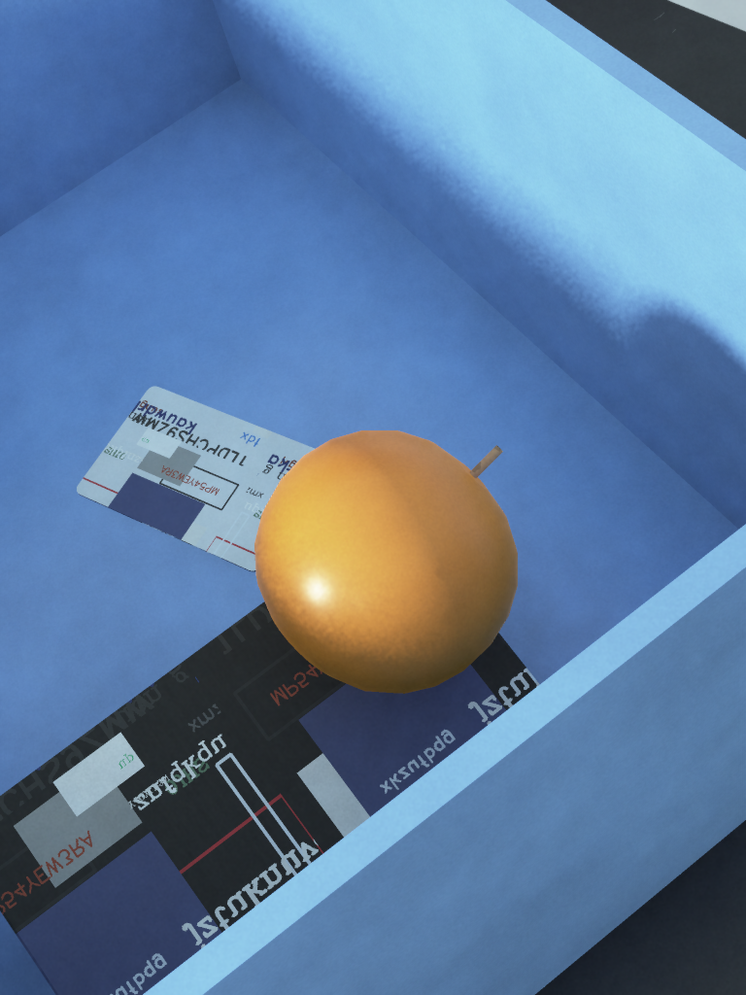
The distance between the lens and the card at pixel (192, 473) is 52 centimeters.
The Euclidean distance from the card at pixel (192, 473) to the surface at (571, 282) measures 16 centimeters.
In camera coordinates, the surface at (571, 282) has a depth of 46 centimeters.
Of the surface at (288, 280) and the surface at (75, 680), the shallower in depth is the surface at (75, 680).
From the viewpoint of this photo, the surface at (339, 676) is 36 centimeters away.
